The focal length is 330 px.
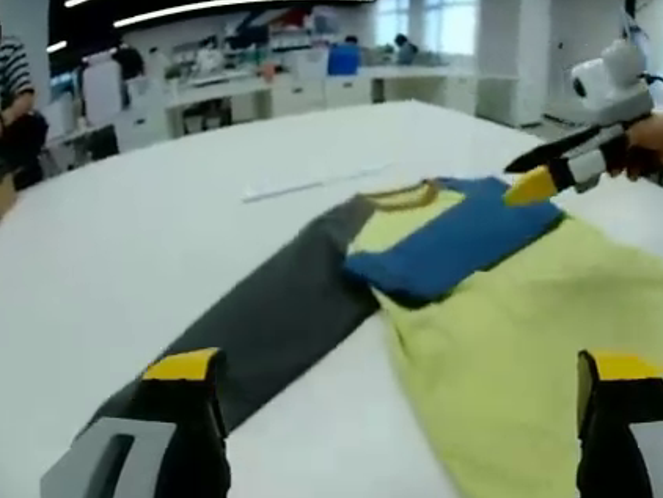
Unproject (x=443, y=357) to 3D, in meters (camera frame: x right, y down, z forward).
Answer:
(0.082, 0.085, 0.236)

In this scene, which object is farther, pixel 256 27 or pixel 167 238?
pixel 256 27

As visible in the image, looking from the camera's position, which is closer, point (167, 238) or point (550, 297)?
point (550, 297)

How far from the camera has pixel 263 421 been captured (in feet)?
0.691

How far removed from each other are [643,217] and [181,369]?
597 millimetres

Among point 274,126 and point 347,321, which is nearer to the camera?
point 347,321

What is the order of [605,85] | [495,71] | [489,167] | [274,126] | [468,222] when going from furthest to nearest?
[495,71] > [274,126] > [489,167] > [468,222] > [605,85]

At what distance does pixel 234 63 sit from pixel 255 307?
556.0 cm

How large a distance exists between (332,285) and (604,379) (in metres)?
0.270

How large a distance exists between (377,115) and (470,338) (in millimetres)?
872

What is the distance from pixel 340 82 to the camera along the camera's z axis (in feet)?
7.676

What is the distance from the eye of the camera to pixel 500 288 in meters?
0.291

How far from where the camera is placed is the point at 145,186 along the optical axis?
2.086 feet

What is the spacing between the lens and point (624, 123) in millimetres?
196

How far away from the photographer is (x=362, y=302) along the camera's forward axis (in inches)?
11.93

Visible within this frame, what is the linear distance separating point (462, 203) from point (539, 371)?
0.284 m

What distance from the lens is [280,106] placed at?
7.486ft

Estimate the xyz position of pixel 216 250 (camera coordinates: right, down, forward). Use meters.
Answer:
(-0.146, 0.004, 0.403)

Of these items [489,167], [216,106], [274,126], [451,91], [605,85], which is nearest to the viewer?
[605,85]

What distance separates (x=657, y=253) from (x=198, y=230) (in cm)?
63.3

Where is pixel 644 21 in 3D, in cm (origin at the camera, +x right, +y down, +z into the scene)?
(365.1, -275.5, 190.0)

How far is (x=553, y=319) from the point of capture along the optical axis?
9.55 inches

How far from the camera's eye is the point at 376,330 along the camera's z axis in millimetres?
274
